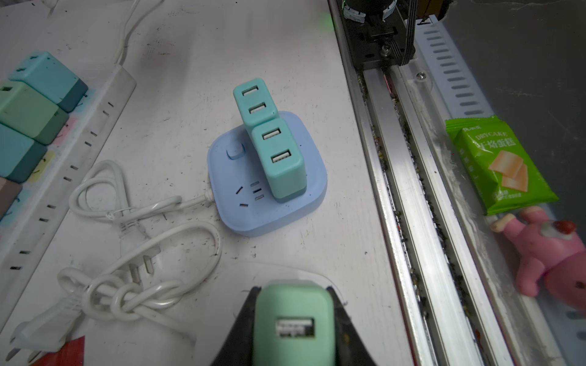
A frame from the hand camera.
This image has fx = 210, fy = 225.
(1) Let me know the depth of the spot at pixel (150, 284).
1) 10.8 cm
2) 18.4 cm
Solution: 2) 18.4 cm
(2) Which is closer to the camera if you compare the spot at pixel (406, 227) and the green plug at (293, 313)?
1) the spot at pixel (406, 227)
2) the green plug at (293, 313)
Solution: 2) the green plug at (293, 313)
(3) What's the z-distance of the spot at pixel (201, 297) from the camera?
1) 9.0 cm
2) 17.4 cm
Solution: 2) 17.4 cm
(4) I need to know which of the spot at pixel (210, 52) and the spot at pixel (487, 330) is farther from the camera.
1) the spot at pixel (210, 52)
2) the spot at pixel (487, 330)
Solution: 1) the spot at pixel (210, 52)
